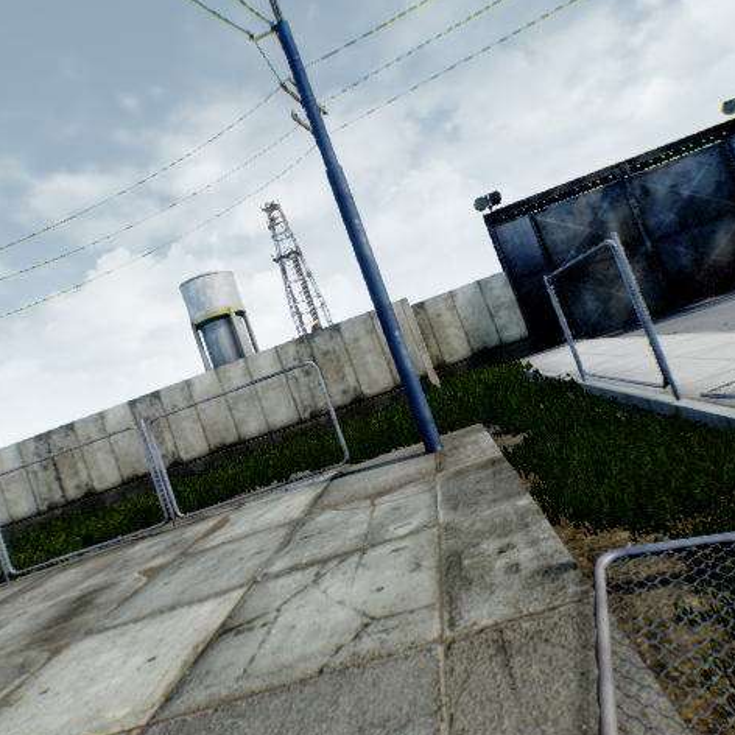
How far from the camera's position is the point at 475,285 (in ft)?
67.0

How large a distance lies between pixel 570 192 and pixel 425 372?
976 centimetres

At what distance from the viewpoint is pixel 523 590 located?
3.18 meters

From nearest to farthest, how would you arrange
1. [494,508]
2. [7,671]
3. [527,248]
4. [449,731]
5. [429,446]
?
1. [449,731]
2. [494,508]
3. [7,671]
4. [429,446]
5. [527,248]

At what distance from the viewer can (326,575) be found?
4.63m

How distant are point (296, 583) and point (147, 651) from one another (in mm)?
1344

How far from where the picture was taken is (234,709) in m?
3.06

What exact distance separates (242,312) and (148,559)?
31886mm

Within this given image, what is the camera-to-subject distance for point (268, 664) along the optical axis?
344cm

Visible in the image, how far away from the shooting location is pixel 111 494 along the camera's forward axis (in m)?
19.2

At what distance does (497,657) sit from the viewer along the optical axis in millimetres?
2647

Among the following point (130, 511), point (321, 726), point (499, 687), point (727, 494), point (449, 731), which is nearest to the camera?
point (449, 731)

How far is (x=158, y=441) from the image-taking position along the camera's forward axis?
18.9 metres

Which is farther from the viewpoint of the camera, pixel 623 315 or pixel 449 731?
pixel 623 315

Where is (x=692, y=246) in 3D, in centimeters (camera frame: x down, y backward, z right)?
(-477, -1938, 1278)

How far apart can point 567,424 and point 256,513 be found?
17.1 feet

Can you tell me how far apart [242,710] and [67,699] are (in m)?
1.97

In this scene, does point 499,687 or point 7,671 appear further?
point 7,671

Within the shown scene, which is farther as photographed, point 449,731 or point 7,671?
point 7,671

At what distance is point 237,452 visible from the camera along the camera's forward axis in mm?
17345

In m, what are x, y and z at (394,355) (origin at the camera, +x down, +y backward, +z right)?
(-0.20, -8.27, 0.45)

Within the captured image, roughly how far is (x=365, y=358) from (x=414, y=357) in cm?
177

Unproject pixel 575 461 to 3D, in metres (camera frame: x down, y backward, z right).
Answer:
(0.95, -5.12, 2.12)
